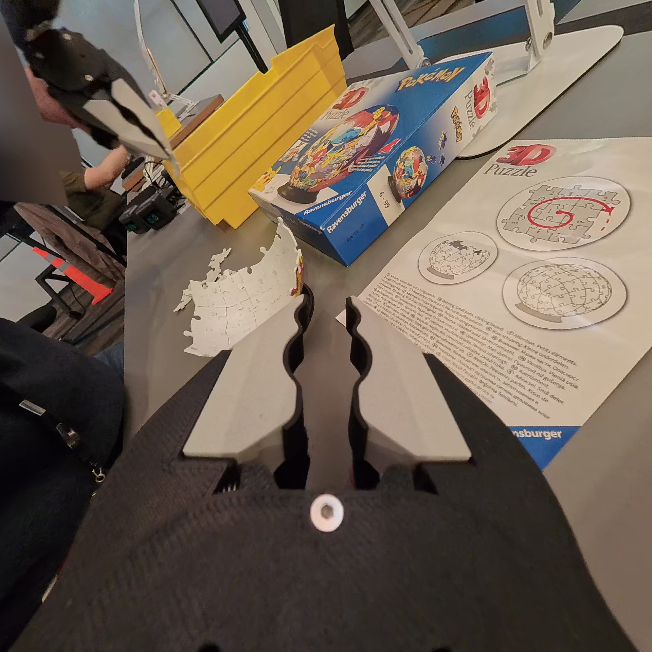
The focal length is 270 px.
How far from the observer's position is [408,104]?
23.9 cm

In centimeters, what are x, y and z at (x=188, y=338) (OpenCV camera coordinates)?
(-16.0, 1.4, 31.9)

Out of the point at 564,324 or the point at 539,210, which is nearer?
the point at 564,324

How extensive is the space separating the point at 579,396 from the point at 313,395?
14.1cm

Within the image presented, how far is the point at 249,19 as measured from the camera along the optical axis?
347.9 cm

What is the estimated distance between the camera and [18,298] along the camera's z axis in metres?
3.25

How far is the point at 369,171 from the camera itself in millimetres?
216

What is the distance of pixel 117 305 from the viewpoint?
106.84 inches

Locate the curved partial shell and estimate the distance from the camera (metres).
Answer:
(243, 300), 0.264 metres

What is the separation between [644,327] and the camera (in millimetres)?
123

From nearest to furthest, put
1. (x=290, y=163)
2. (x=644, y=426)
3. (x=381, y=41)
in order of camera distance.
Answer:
(x=644, y=426) → (x=290, y=163) → (x=381, y=41)

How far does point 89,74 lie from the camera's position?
32.5 centimetres

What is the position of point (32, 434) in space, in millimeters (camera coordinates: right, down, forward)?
(-239, 88, 223)

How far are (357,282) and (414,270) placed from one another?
0.05 meters

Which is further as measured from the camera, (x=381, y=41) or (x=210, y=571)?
(x=381, y=41)

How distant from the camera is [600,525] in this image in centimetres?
10.0

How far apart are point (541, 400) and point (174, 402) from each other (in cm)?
15.2

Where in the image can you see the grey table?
(165, 282)

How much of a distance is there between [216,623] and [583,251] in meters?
0.21
